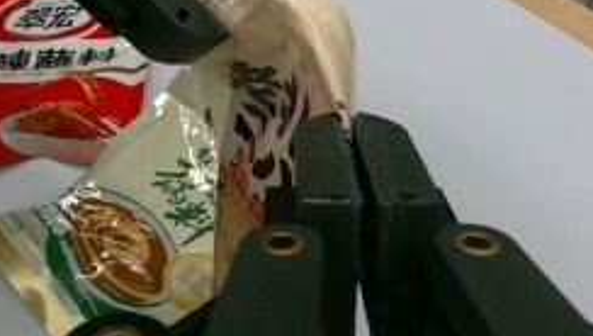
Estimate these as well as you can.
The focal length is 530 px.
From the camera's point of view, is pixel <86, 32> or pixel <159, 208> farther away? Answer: pixel <86, 32>
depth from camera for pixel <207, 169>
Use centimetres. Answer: 29.5
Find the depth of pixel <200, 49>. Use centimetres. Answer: 12.3
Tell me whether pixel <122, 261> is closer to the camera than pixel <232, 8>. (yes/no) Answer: No.
